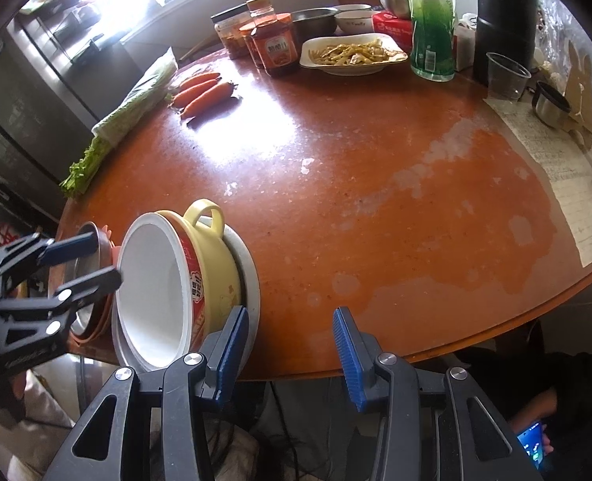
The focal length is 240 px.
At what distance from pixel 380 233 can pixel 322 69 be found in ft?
0.912

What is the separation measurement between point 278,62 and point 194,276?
36.9cm

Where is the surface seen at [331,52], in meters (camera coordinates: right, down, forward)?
(0.060, -0.317, 0.315)

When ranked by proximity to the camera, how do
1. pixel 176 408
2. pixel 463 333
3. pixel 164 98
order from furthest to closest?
pixel 164 98, pixel 463 333, pixel 176 408

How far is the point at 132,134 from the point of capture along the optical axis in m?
0.425

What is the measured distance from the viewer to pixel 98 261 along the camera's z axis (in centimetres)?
18.9

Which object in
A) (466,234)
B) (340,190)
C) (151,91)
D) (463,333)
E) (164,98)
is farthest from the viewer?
(164,98)

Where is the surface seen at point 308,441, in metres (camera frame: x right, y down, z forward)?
(0.020, 0.297, 0.268)

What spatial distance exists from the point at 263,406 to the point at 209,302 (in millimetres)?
356

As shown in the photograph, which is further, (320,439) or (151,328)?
(320,439)

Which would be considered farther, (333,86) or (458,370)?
(333,86)

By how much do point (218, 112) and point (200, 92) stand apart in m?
0.112

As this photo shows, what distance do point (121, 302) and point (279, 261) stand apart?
0.137m

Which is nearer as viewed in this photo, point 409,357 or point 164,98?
point 409,357

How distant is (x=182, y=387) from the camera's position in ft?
0.196

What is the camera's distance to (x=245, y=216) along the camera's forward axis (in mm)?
224

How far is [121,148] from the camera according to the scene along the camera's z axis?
41.5 centimetres

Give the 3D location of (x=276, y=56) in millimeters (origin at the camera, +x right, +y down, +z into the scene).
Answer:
(-30, -296, 306)

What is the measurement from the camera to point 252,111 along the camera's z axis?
1.010ft

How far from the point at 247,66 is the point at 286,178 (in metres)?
0.370

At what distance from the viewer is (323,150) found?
237mm

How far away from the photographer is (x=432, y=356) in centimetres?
13.5

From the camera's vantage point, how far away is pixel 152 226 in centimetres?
14.4
